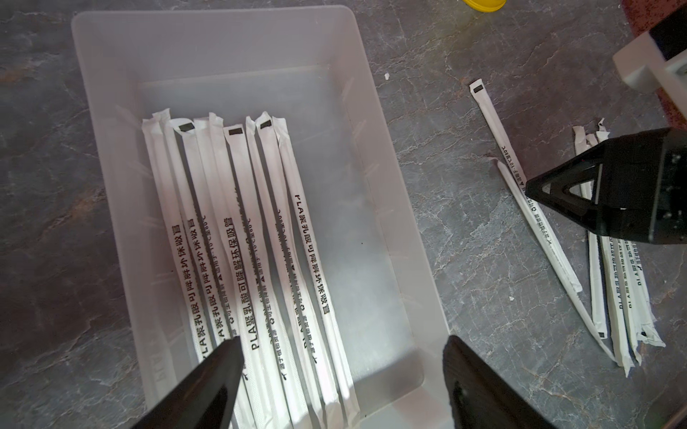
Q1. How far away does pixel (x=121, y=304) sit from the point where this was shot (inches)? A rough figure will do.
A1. 6 inches

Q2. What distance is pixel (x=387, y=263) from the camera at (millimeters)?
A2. 214 millimeters

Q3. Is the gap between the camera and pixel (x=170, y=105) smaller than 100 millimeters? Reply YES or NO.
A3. NO

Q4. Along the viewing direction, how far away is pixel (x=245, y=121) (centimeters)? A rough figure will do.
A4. 20 centimeters

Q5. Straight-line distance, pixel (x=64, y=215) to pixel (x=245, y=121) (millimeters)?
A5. 137 millimeters

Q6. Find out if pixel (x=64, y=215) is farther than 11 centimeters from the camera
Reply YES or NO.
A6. YES

